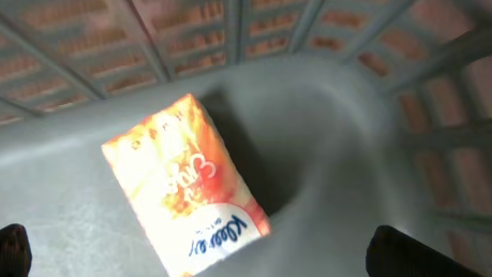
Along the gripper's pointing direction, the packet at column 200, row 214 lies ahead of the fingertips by 5.0 centimetres.
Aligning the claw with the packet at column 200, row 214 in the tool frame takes 0.2 centimetres right and 3.3 centimetres down.
